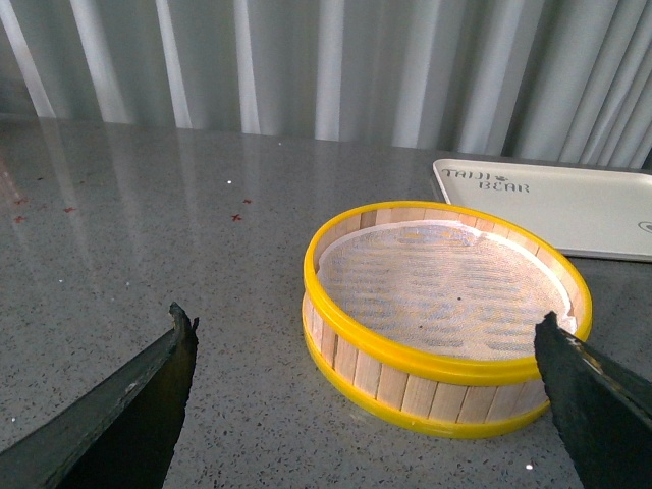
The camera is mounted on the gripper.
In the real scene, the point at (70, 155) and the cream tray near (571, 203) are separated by seven hundred ninety-one millimetres, point to point.
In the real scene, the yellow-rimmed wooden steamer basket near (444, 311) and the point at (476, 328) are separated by twenty-eight millimetres, point to point.
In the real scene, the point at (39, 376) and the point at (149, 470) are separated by two hundred eighty-two millimetres, point to point.
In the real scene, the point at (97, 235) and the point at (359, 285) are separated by three hundred eight millimetres, point to point.
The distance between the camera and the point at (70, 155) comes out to six hundred sixty-six millimetres.
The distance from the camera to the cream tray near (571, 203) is five hundred ninety-five millimetres.
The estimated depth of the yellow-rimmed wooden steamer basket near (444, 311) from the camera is three hundred thirty-five millimetres.
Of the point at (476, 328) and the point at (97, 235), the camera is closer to the point at (476, 328).
